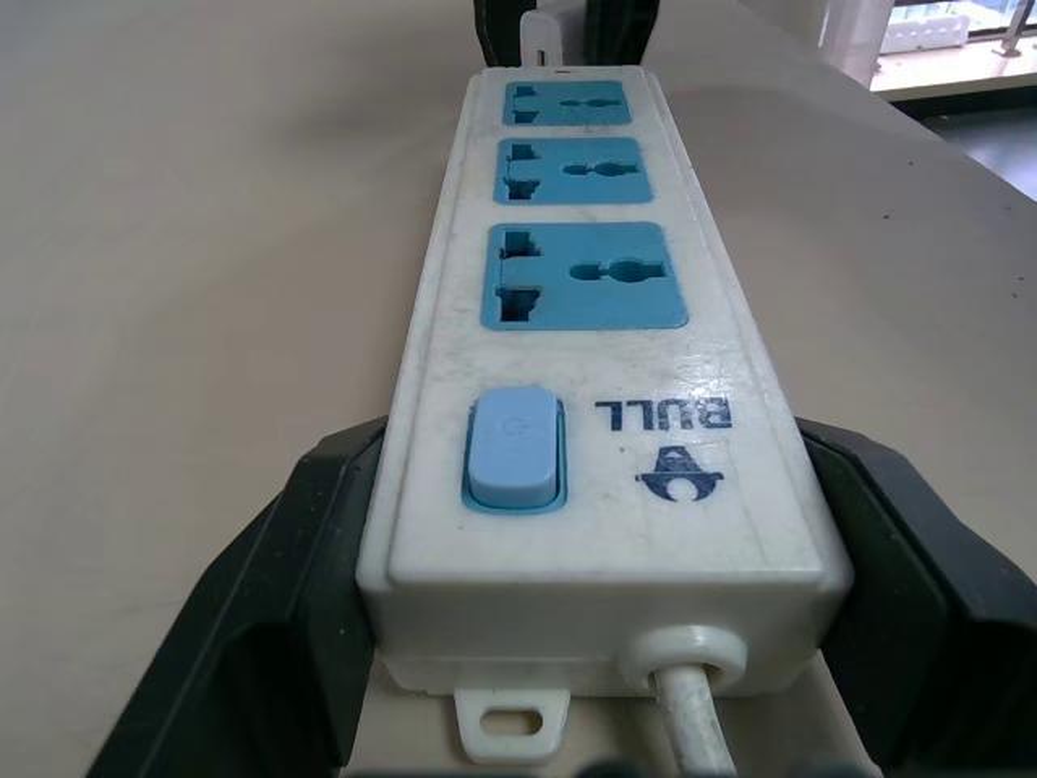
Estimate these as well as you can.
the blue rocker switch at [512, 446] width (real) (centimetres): 1.1
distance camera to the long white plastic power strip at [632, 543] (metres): 0.073
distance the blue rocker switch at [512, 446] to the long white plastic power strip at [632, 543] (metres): 0.018
